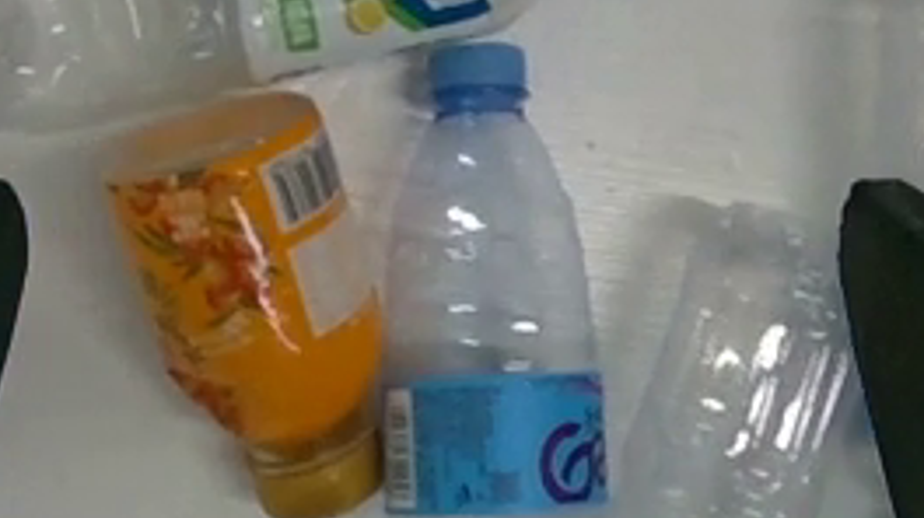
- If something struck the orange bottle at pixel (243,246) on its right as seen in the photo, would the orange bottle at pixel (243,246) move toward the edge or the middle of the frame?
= the edge
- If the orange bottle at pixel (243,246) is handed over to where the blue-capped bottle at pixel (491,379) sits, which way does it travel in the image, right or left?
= right
